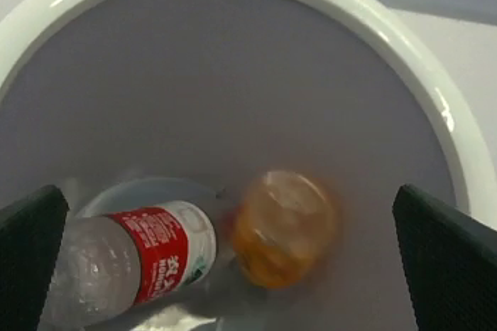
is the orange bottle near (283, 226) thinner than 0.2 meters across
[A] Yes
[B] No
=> A
